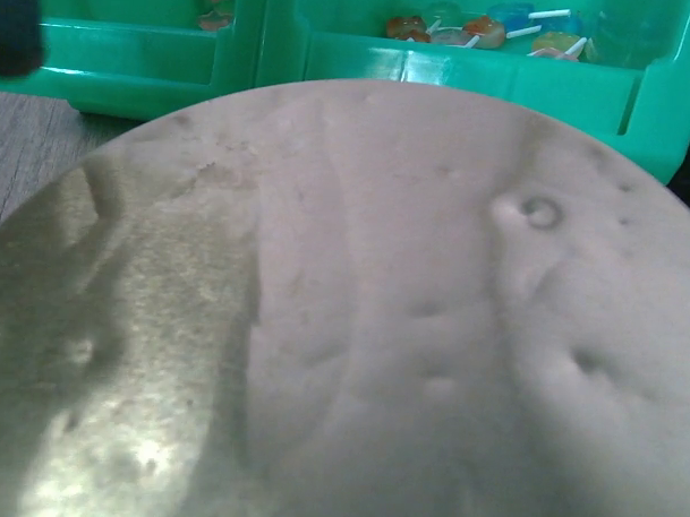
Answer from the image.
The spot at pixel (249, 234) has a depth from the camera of 54 millimetres.
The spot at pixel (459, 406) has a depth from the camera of 36 millimetres.
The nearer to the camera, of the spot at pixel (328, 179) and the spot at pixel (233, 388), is the spot at pixel (233, 388).
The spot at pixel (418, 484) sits 32 millimetres from the camera.
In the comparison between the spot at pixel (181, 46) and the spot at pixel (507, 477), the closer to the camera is the spot at pixel (507, 477).
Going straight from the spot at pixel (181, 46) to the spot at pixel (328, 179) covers 106 millimetres.
